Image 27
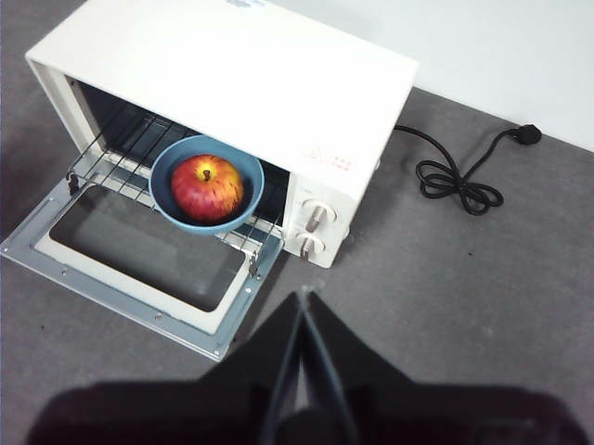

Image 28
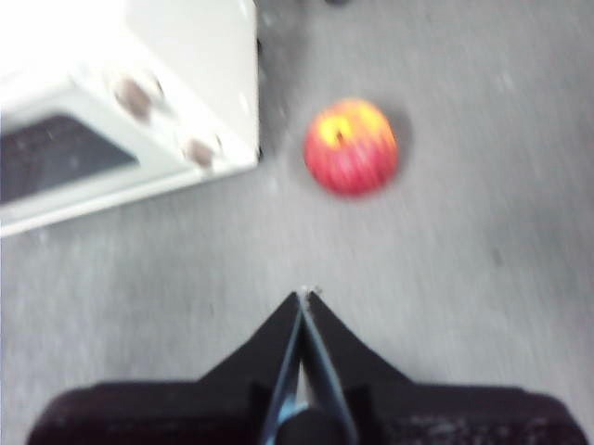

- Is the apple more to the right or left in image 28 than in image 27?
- right
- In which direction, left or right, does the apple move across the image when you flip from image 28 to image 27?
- left
